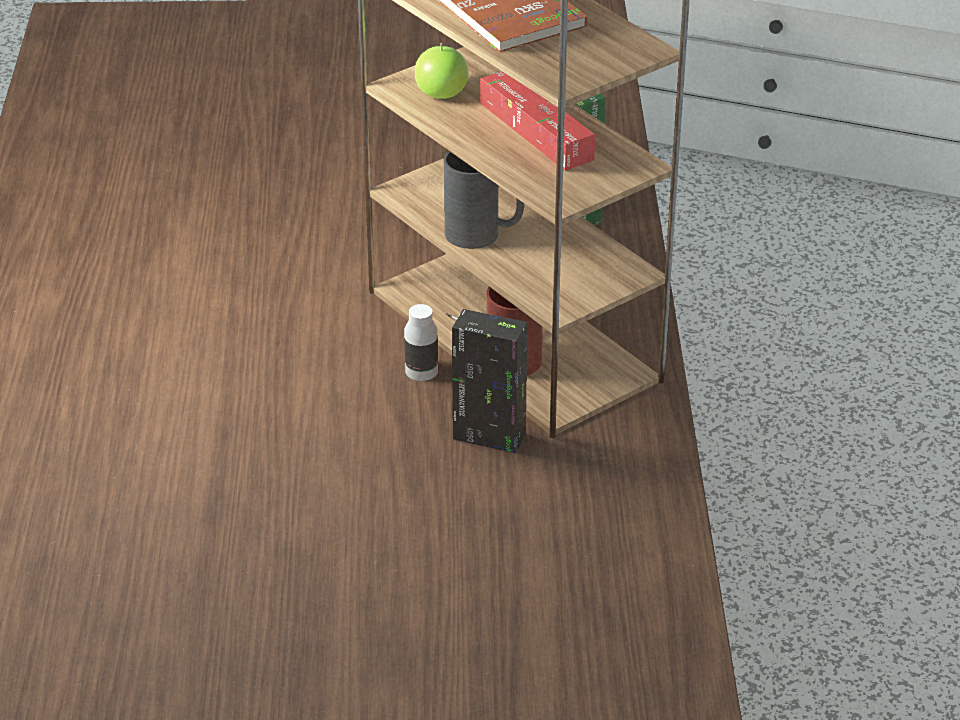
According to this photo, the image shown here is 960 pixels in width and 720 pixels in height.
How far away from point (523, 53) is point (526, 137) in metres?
0.168

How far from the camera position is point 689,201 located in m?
4.292

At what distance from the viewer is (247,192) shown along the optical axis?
10.188 ft

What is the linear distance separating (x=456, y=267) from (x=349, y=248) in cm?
16.3

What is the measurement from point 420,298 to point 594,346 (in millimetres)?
256

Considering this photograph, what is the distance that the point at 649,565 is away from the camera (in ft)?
8.133

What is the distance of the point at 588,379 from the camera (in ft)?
8.994

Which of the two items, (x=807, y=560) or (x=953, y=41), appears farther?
(x=953, y=41)

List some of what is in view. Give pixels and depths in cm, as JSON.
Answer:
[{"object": "box", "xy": [536, 119], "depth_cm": 257.0}, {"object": "bottle", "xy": [421, 344], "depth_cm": 271.7}]

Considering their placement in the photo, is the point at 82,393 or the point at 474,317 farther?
the point at 82,393

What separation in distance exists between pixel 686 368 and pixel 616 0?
70.0 centimetres

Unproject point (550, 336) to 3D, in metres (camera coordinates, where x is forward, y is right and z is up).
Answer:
(2.814, 0.094, 0.031)

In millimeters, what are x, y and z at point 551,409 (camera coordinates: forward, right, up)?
(2633, 89, -62)

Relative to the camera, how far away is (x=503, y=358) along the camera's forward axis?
255.3 centimetres

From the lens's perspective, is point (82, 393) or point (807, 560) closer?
point (82, 393)

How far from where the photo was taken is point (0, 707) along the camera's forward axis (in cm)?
230.2

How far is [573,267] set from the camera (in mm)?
2664

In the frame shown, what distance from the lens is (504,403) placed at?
2.595 metres
